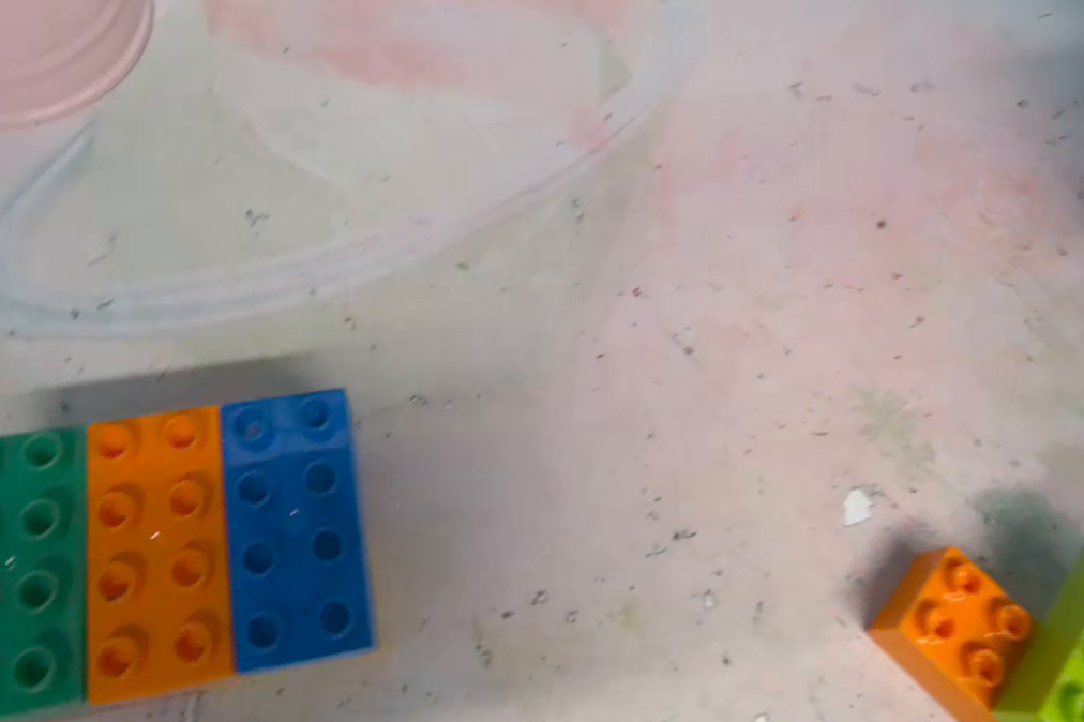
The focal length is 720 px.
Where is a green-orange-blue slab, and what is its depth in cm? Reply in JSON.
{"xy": [152, 561], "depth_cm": 17.6}
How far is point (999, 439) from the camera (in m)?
0.26
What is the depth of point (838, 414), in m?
0.25
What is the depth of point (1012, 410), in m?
0.26
